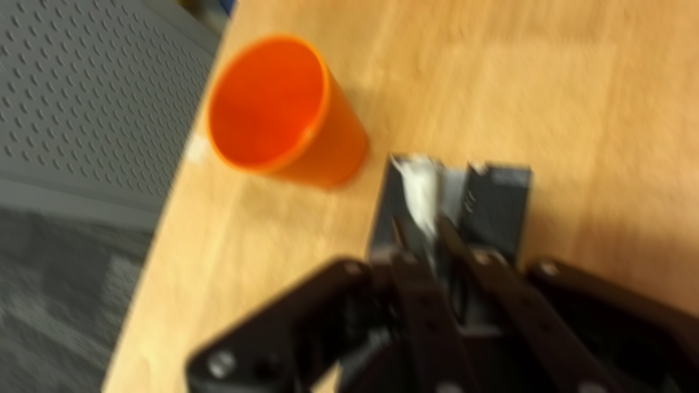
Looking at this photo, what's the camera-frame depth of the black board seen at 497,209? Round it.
About 0.17 m

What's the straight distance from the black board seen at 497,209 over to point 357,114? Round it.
About 0.14 m

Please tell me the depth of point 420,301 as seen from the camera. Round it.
About 0.10 m

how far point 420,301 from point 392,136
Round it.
About 0.19 m

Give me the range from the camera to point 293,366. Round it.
About 0.09 m

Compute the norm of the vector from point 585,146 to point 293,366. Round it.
About 0.21 m

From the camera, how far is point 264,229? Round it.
About 0.30 m

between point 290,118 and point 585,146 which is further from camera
Point 290,118

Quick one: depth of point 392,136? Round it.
About 0.27 m

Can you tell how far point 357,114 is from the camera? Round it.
About 0.28 m

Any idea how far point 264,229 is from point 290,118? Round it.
About 0.08 m

